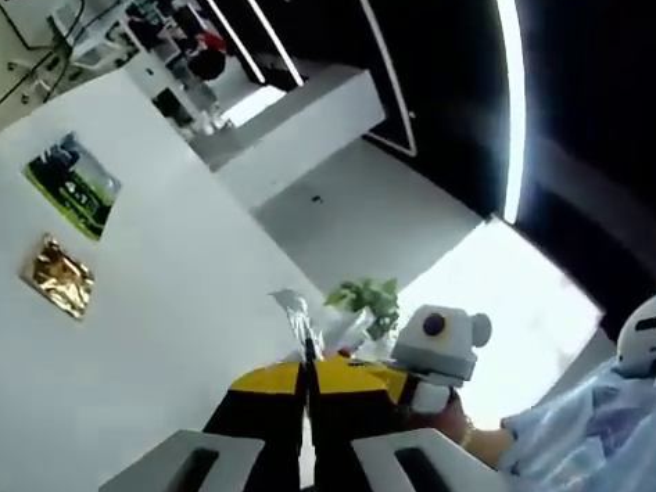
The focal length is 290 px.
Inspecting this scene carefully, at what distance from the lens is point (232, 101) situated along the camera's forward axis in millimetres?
5390

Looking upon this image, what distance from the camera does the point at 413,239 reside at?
3.169m

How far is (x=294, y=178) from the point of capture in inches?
131.40

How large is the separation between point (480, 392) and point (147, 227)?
2.689 meters

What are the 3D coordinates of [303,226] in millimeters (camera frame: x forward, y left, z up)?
(3761, 319, 248)

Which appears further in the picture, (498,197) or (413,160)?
(413,160)

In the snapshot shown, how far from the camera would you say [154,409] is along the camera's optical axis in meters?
0.182

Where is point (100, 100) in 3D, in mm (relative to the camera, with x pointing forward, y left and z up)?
(408, 457, 291)

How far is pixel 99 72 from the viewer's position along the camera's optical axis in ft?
4.177

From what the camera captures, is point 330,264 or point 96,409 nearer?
point 96,409

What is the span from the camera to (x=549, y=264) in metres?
2.368

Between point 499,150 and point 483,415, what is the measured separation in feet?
8.034

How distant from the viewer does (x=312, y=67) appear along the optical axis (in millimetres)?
4141

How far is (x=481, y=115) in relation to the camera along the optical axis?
2.351 metres

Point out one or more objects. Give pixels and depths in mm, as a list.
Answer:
- gold packet (58,275): 163 mm

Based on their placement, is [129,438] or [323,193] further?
[323,193]

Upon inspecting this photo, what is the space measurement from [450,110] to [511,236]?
147.1cm

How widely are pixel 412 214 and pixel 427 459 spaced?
345.7 centimetres
